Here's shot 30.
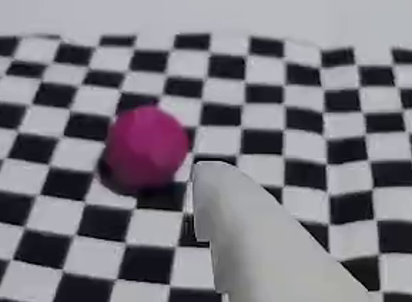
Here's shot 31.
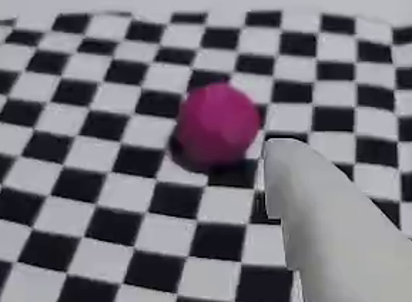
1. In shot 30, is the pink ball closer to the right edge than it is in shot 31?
no
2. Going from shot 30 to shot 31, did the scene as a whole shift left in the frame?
no
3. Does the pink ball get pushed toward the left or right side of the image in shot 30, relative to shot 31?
left
